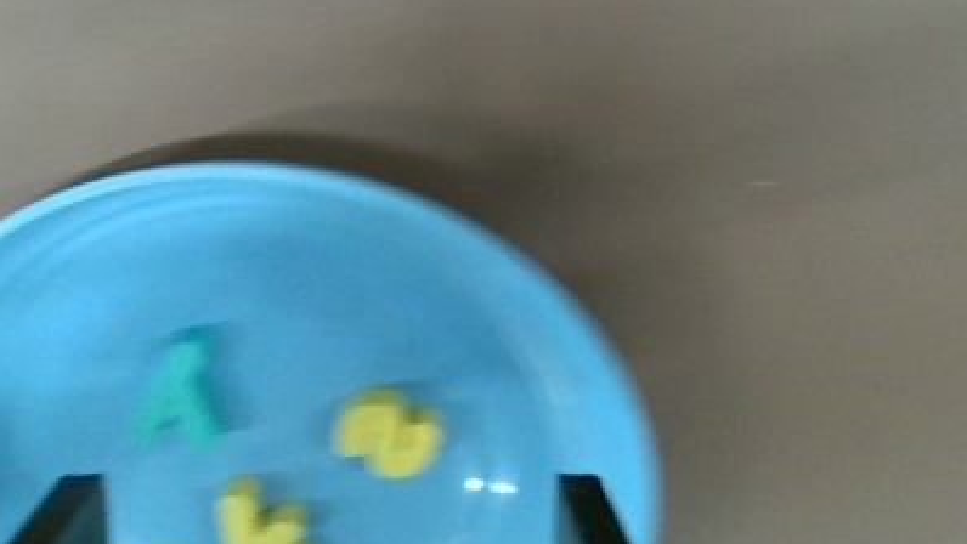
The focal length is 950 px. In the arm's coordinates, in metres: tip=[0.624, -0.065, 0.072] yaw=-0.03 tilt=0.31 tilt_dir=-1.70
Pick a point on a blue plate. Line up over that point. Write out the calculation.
Blue plate: pixel (312, 287)
Where the gripper would land: (357, 294)
Error right in the image: about -0.011 m
Error up in the image: about 0.002 m
Image right, in the arm's axes = (cos(yaw), sin(yaw)) = (cos(-0.03), sin(-0.03)) = (1.000, -0.030)
Image up, in the arm's axes = (-sin(yaw), cos(yaw)) = (0.030, 1.000)
Move = error right * image right + error up * image up = -0.011 * (1.000, -0.030) + 0.002 * (0.030, 1.000) = (-0.011, 0.002) m
New position = tip + move = (0.624, -0.065) + (-0.011, 0.002) = (0.613, -0.063) m
Length of the move = sqrt((-0.011)^2 + 0.002^2) = 0.011 m
Lined up already (within 0.02 m)? 0.011 < 0.02, so yes
